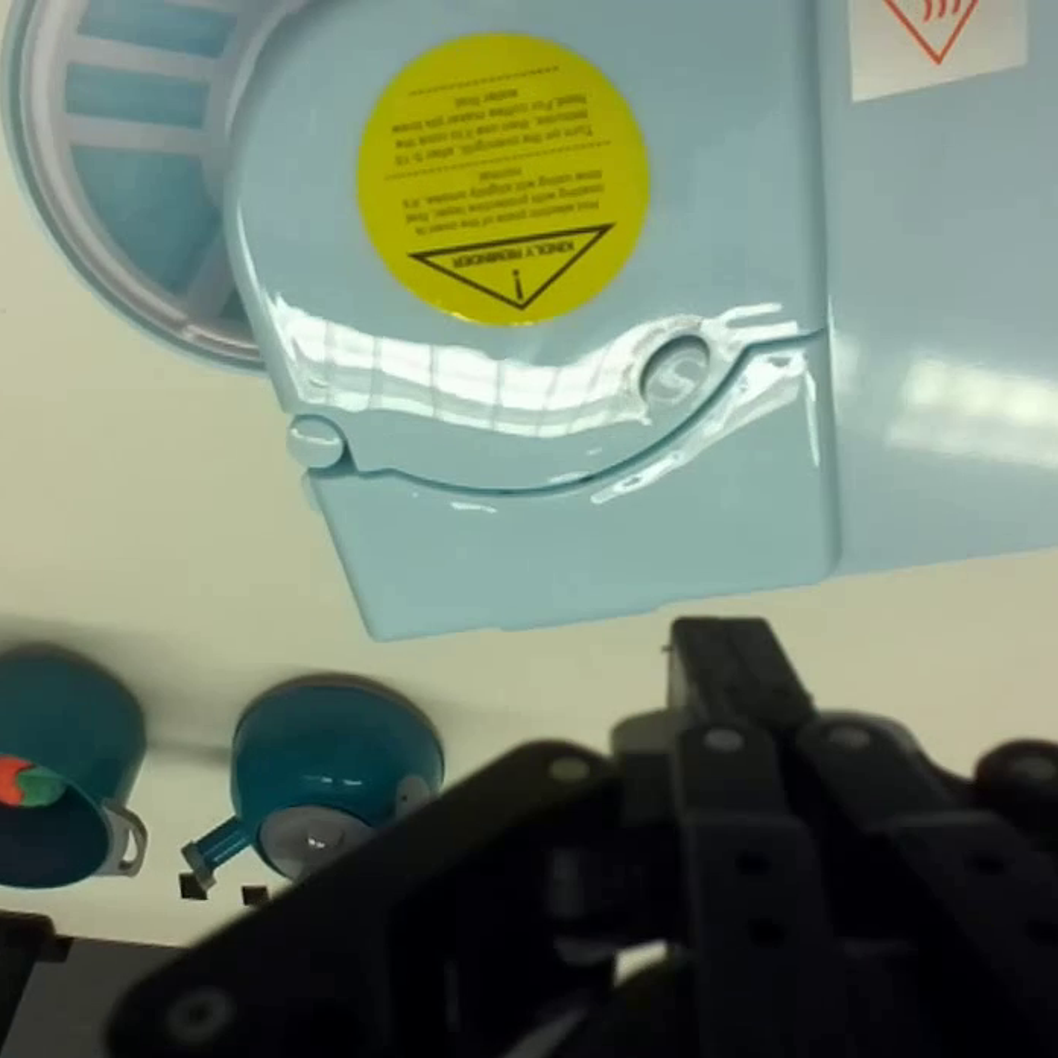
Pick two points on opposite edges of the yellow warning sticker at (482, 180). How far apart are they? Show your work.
Real size ~ 6.4 cm
Opposite edges: (356, 180), (648, 180)
Size in the image = 648 - 356 = 292 px
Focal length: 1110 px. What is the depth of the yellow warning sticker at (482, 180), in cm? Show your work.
Depth = focal length * real size / size in the image = 1110 * 6.4 / 292 = 24.3 cm
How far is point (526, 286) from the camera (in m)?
0.259
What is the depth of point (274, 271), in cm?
26.3
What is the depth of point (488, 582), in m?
0.316
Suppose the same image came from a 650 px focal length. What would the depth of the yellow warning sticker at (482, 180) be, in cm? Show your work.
Depth = focal length * real size / size in the image = 650 * 6.4 / 292 = 14.2 cm
